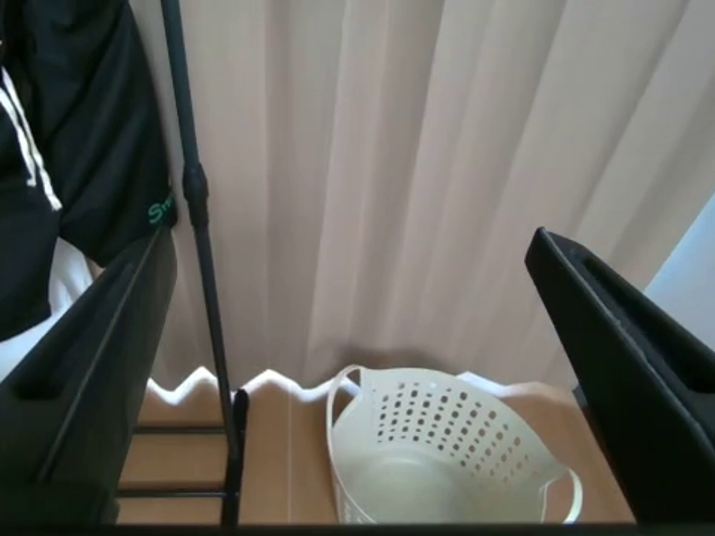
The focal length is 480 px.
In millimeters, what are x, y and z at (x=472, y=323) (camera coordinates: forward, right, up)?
(1236, 287, -141)

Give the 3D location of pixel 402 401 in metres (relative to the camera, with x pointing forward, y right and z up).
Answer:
(1.098, 0.101, -0.302)

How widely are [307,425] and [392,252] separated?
22.30 inches

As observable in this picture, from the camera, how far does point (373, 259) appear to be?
3.397ft

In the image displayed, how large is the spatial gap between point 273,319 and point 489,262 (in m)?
0.533

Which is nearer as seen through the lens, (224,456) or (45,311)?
(45,311)

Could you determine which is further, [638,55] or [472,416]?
[472,416]

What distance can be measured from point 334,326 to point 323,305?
0.323 feet

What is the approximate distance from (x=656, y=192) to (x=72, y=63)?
1.016m

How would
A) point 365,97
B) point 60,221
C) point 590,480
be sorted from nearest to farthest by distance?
1. point 60,221
2. point 365,97
3. point 590,480

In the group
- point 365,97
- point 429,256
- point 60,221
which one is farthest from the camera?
point 429,256

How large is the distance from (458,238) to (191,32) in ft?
2.062

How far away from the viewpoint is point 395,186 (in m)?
0.900

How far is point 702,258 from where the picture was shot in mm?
1005

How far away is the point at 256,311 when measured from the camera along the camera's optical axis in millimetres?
1154

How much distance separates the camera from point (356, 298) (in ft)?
3.691

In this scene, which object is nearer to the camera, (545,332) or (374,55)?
(374,55)

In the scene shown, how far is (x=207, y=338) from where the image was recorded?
121.3cm

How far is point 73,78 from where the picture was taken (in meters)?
0.567

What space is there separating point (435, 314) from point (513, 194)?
0.371m

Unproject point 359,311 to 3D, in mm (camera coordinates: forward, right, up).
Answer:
(1158, 3, -105)

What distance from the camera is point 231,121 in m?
0.780

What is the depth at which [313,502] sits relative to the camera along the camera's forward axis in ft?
3.666
